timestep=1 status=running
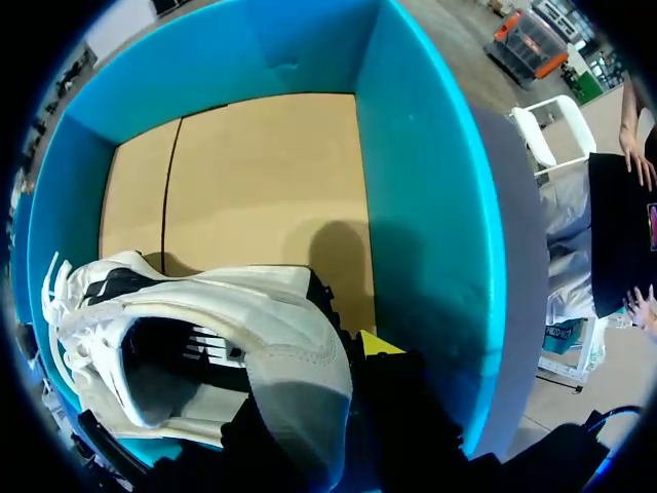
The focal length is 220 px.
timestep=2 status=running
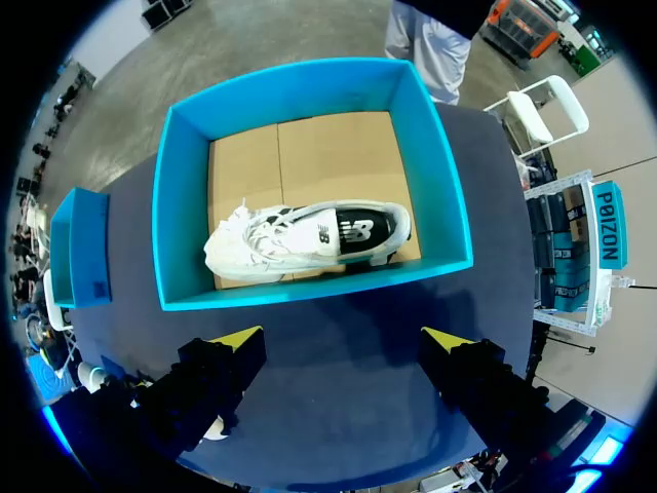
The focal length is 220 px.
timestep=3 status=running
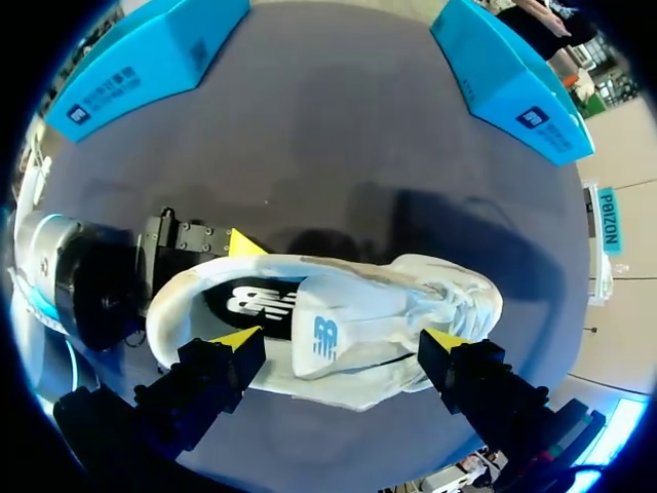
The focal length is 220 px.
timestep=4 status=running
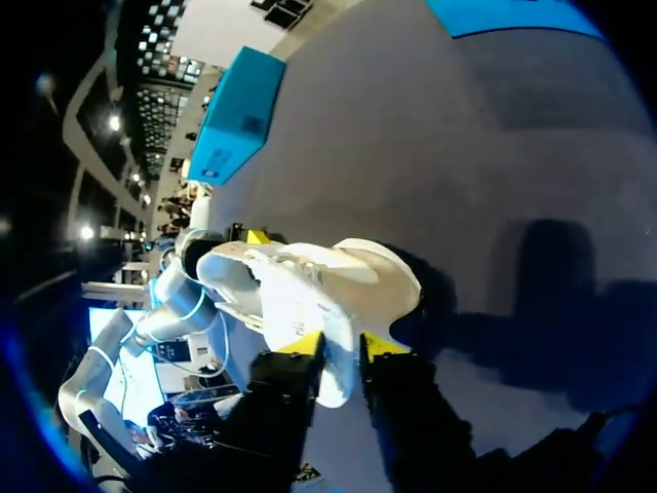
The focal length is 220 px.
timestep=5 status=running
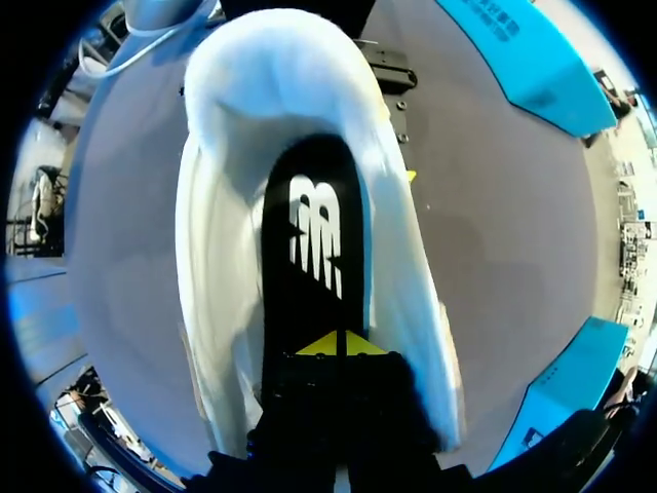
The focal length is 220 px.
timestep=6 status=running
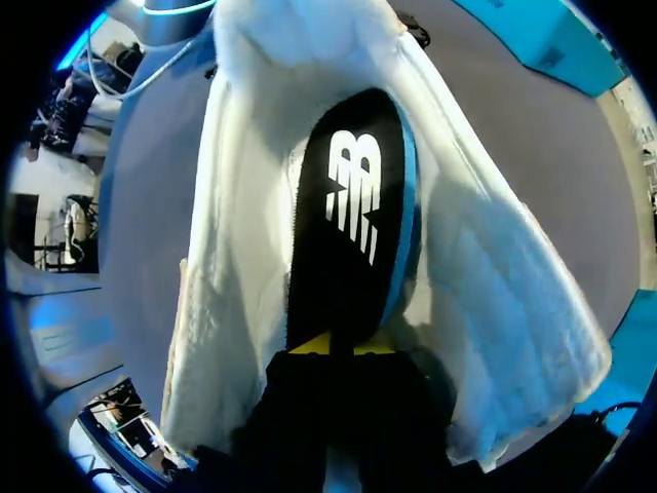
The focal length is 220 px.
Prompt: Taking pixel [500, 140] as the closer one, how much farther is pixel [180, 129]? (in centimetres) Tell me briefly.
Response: Pixel [180, 129] is farther from the camera than pixel [500, 140] by 2.3cm.

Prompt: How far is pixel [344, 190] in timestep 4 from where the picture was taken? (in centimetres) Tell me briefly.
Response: Pixel [344, 190] in timestep 4 sits 22.8cm from the camera.

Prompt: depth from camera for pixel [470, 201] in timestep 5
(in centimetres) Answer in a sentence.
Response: The distance between the lens and pixel [470, 201] in timestep 5 is 15.7cm.

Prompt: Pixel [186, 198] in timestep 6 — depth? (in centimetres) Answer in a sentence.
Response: Seen from the camera, pixel [186, 198] in timestep 6 lies at a depth of 14.2cm.

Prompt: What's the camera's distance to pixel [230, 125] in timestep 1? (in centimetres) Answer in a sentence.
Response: As far as I can tell, pixel [230, 125] in timestep 1 is 17.8cm from the camera.

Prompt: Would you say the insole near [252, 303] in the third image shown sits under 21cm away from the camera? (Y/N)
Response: Y

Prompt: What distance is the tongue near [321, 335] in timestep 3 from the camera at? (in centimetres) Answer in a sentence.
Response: From where the picture was taken, the tongue near [321, 335] in timestep 3 is about 10.8cm away.

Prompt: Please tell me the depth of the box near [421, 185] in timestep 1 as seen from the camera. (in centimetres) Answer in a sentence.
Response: Along the camera's viewing axis, the box near [421, 185] in timestep 1 is 9.9cm out.

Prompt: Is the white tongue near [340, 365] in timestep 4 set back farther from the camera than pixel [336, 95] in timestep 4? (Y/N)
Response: N

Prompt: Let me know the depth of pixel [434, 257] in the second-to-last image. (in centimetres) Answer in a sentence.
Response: The camera sees pixel [434, 257] in the second-to-last image at a depth of 15.5cm.

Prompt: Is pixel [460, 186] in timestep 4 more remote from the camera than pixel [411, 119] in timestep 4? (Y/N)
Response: N

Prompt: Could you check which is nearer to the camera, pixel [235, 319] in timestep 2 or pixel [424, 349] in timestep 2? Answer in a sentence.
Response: Between pixel [235, 319] in timestep 2 and pixel [424, 349] in timestep 2, the one more in the foreground is pixel [424, 349] in timestep 2.

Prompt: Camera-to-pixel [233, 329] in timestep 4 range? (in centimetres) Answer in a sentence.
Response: Pixel [233, 329] in timestep 4 has a depth from the camera of 48.6cm.

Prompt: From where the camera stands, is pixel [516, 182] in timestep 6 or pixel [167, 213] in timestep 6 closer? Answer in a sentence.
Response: Between pixel [516, 182] in timestep 6 and pixel [167, 213] in timestep 6, the one more in the foreground is pixel [516, 182] in timestep 6.

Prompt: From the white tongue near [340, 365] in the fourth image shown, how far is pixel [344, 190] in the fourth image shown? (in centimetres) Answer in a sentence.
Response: In the real scene, the white tongue near [340, 365] in the fourth image shown and pixel [344, 190] in the fourth image shown are separated by 17.9cm, point to point.

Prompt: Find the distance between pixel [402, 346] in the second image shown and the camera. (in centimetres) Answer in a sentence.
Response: The distance between the lens and pixel [402, 346] in the second image shown is 34.3cm.

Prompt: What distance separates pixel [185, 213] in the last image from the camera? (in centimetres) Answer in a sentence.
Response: Relative to the camera, pixel [185, 213] in the last image sits at a depth of 14.2cm.

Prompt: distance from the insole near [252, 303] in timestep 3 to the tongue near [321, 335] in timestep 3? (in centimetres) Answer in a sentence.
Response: A string stretched from the insole near [252, 303] in timestep 3 to the tongue near [321, 335] in timestep 3 would measure 6.9cm.

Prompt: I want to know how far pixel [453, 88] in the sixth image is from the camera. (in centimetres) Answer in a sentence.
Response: The image puts pixel [453, 88] in the sixth image at a depth of 12.4cm.

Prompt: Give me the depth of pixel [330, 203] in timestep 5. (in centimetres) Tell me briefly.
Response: Pixel [330, 203] in timestep 5 is at a depth of 9.9cm.

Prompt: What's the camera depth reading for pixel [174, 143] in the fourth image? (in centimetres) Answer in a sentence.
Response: Seen from the camera, pixel [174, 143] in the fourth image lies at a depth of 445.4cm.

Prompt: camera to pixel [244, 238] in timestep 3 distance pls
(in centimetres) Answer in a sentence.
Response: The camera sees pixel [244, 238] in timestep 3 at a depth of 14.2cm.

